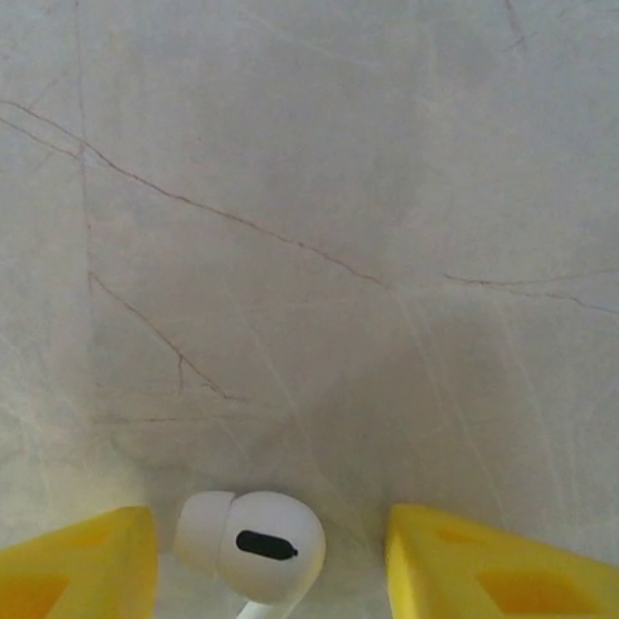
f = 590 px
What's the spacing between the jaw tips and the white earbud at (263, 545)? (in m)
0.010 m
